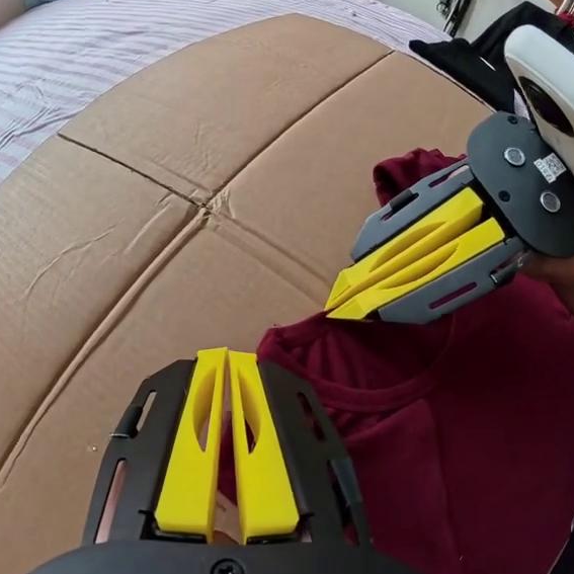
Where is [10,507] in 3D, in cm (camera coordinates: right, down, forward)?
(-35.5, 27.6, 17.1)

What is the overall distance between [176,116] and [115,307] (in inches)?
14.69

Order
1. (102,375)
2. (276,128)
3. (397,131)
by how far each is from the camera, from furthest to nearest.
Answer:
(397,131) > (276,128) > (102,375)

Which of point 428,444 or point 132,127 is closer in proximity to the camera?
point 428,444

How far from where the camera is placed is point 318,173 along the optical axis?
18.02 inches

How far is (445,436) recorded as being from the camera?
1.071 feet

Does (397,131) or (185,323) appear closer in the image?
(185,323)

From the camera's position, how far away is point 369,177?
0.477m

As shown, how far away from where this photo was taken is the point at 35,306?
0.939 feet

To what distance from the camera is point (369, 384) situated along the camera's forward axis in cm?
33.4

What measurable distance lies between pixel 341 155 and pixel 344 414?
41.5cm

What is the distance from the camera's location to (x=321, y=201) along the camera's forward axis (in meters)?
0.434

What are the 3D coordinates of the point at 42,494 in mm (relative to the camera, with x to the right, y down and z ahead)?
(-297, 247, 196)

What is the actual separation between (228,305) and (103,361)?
169mm

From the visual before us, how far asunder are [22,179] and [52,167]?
0.064 m

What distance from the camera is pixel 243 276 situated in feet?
1.185

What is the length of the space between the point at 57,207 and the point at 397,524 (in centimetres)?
66.8

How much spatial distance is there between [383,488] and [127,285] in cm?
41.1

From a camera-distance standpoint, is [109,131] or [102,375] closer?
[102,375]

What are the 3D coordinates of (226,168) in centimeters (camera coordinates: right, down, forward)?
(-8.6, -18.7, 42.7)

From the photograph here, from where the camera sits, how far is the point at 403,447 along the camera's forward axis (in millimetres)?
307

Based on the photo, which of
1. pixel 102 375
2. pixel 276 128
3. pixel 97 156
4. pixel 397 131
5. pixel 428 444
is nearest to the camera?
pixel 102 375

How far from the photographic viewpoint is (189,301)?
0.335 meters
